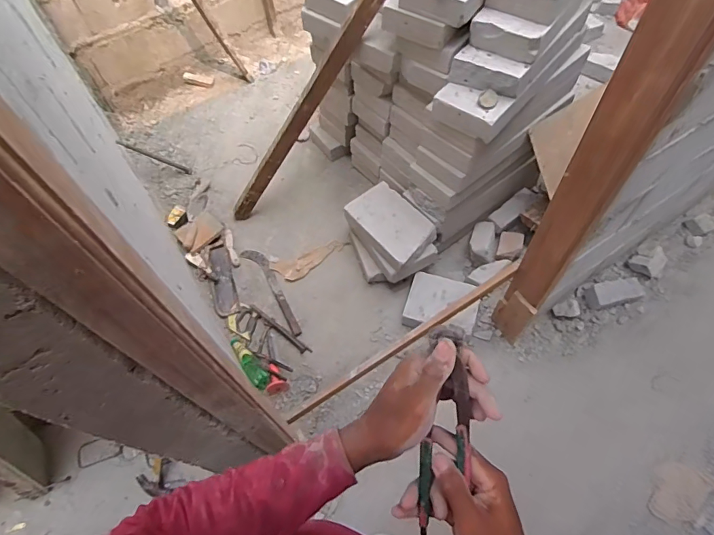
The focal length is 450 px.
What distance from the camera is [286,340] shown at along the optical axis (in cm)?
168.7

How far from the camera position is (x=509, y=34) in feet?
4.07

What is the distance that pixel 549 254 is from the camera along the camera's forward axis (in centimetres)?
119.5

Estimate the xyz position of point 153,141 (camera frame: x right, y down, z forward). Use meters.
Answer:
(-1.022, -0.632, 2.278)

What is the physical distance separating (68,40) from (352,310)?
1845mm

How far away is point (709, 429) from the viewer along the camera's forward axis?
1464 millimetres

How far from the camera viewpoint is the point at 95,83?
2.27 metres

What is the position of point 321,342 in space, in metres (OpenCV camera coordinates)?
(-0.130, 0.277, 1.676)

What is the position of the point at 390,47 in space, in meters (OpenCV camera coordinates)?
(0.107, -0.690, 1.426)

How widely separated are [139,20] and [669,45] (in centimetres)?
235.8

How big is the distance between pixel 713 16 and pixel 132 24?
7.746 ft

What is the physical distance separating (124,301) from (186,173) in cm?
197.0

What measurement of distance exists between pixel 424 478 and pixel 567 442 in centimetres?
124.9

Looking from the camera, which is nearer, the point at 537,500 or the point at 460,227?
the point at 537,500

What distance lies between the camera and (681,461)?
4.669 ft

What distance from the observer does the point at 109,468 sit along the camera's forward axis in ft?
5.00

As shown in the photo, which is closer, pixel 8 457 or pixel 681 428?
pixel 8 457

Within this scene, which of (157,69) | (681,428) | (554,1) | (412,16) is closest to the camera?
(554,1)

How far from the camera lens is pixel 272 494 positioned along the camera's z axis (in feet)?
1.37

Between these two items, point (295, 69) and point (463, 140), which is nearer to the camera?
point (463, 140)

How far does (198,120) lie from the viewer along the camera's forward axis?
234.8cm

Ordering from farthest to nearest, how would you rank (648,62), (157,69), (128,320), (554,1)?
(157,69) > (554,1) > (648,62) > (128,320)

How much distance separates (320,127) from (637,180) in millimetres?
1426
